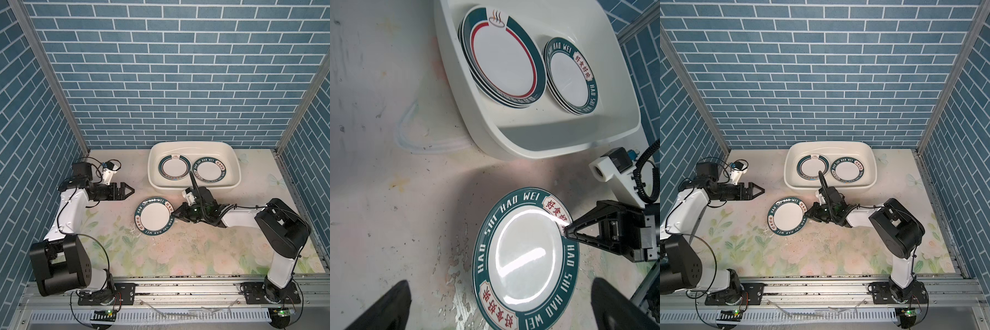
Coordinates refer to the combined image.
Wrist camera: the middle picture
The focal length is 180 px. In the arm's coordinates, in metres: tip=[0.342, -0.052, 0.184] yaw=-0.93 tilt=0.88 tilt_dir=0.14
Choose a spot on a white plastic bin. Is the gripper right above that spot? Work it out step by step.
White plastic bin: pixel (493, 143)
Where the gripper would land: (429, 256)
Gap right in the picture ~ 0.054 m
Gap up in the picture ~ 0.131 m
Picture right, in the arm's axes = (cos(yaw), sin(yaw)) = (cos(-0.93), sin(-0.93)) = (0.598, -0.802)
Picture up, in the arm's axes = (-sin(yaw), cos(yaw)) = (0.802, 0.598)
Move = gap right * picture right + gap up * picture up = 0.054 * (0.598, -0.802) + 0.131 * (0.802, 0.598) = (0.137, 0.035) m
New position = tip + move = (0.342, -0.052) + (0.137, 0.035) = (0.479, -0.017) m
Distance to move = sqrt(0.137**2 + 0.035**2) = 0.141 m
Lined up (within 0.02 m)? 0.141 >= 0.02, so no
